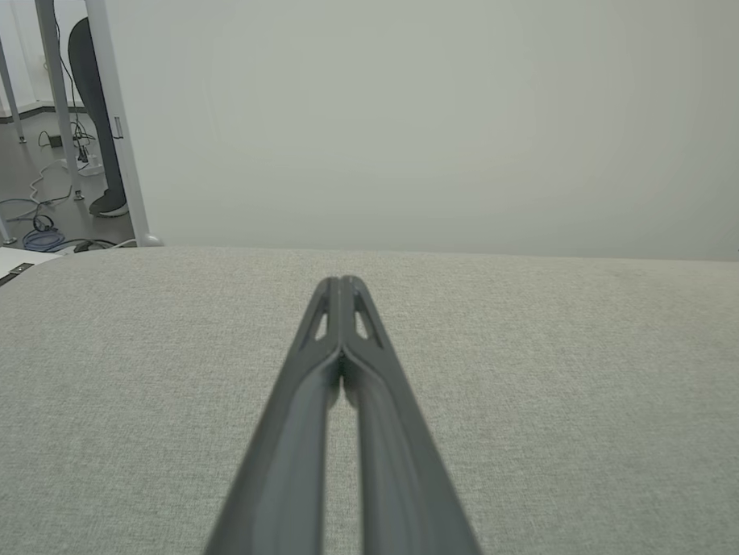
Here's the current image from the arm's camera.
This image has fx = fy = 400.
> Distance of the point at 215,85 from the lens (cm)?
56.0 cm
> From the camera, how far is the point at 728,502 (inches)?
9.7 in
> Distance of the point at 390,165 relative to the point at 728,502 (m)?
0.546 m
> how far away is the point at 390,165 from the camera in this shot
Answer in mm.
653 mm
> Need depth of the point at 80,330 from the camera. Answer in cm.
30.9 cm
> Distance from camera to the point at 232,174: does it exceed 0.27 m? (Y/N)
Y
